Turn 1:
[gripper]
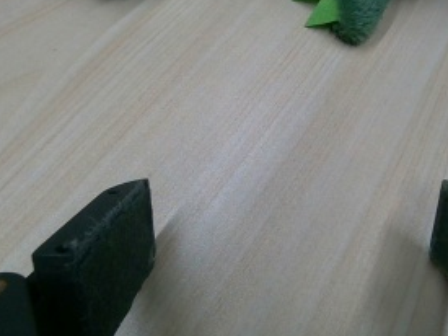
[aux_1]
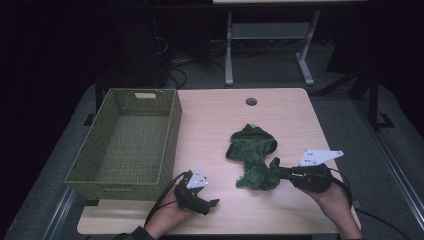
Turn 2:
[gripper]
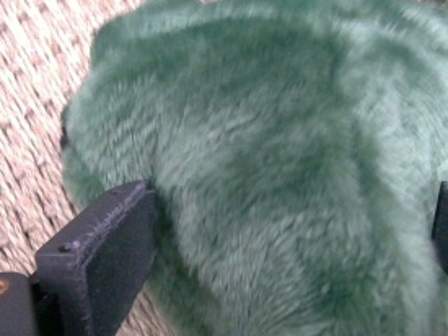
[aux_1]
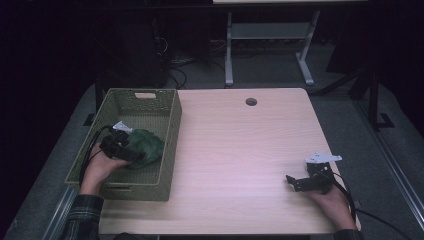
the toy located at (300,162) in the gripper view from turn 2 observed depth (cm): 7.8
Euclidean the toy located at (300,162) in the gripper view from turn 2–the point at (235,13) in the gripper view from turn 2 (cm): 4.0
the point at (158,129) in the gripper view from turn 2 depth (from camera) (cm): 9.5
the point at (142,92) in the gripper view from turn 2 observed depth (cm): 8.7
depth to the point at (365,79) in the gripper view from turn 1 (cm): 13.0
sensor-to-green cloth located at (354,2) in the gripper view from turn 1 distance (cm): 13.3
